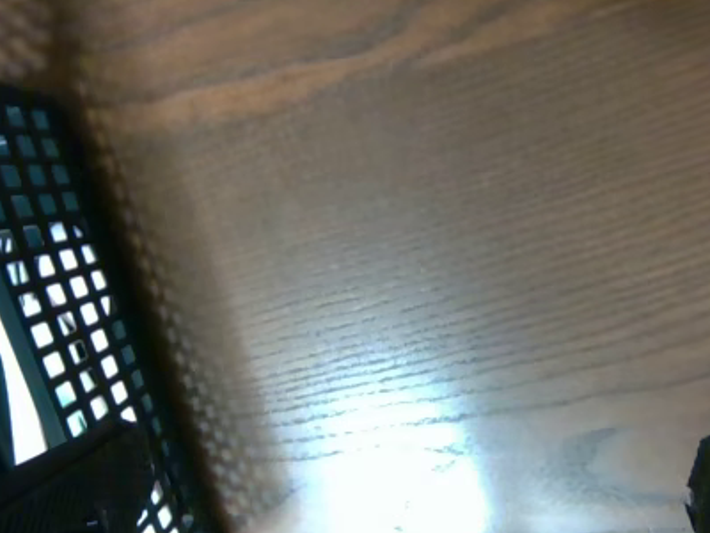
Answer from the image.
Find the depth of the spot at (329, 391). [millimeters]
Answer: 285 millimeters
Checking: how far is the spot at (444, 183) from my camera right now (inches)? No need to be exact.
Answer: 10 inches
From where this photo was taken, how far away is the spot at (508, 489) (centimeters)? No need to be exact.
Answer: 28 centimeters
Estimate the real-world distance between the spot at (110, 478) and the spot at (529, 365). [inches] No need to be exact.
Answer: 8 inches
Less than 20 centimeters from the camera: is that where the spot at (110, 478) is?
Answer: Yes
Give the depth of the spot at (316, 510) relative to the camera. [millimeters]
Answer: 300 millimeters
